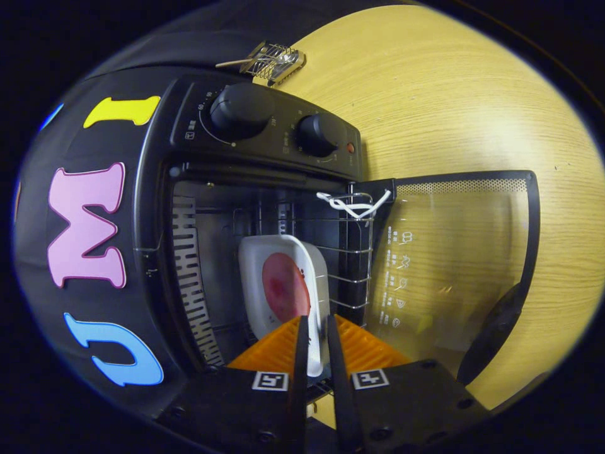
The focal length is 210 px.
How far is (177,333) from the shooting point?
0.09 metres

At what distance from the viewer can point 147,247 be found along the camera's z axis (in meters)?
0.08

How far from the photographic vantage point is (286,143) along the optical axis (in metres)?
0.13

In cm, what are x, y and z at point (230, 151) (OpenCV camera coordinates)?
(-4.0, -4.8, 10.4)

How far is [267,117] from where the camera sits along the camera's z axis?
105 millimetres

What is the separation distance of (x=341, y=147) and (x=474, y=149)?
117 mm

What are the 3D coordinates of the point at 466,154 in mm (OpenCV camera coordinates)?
(135, -72, 122)

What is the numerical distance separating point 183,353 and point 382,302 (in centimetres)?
18.6

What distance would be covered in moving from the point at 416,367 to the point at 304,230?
0.613ft

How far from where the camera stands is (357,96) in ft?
0.64

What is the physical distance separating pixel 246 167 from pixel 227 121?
3.6 centimetres

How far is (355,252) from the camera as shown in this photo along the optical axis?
16.3 cm

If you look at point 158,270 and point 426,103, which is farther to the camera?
point 426,103

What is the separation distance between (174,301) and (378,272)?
0.581 ft

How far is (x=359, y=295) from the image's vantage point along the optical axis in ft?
0.54

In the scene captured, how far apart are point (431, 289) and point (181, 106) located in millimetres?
240

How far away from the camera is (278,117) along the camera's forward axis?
12.1cm

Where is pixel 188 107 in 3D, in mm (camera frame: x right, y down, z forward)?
(-65, -76, 82)

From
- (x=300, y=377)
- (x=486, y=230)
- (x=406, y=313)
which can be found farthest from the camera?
(x=406, y=313)

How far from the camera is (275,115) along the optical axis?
0.12 m

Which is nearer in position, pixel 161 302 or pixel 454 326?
pixel 161 302

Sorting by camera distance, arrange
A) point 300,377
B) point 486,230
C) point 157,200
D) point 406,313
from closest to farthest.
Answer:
1. point 300,377
2. point 157,200
3. point 486,230
4. point 406,313

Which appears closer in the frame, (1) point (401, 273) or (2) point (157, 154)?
(2) point (157, 154)
